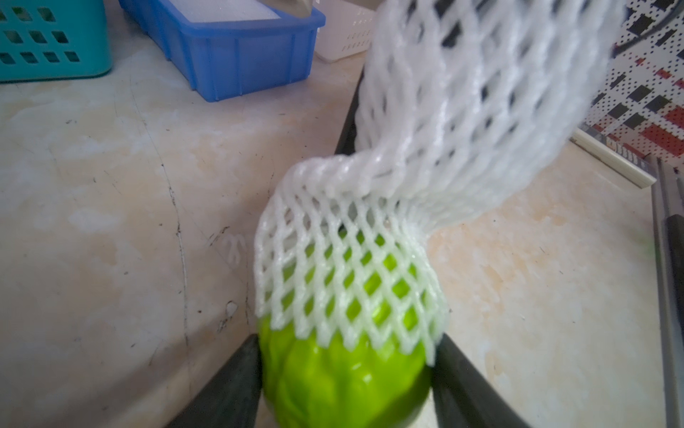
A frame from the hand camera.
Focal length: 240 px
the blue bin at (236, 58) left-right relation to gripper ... Left
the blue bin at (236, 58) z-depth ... 7.9 inches
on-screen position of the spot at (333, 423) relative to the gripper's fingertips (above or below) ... Below
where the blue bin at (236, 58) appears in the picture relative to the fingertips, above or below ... Above
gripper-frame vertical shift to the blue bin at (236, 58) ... Up by 4.1 inches
